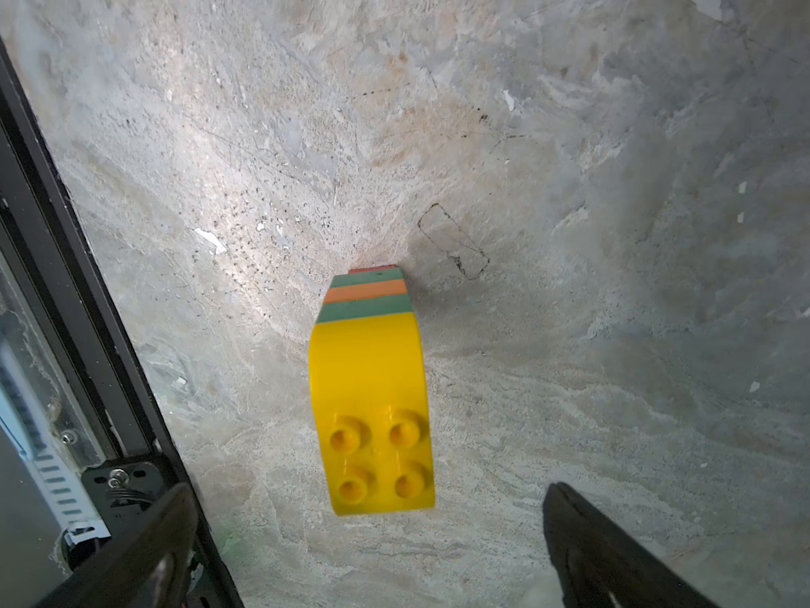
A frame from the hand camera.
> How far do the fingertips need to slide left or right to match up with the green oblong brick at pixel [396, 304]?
right 1.0 cm
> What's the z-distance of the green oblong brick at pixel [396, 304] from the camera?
11.6 cm
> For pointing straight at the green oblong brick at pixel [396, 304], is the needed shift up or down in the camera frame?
up
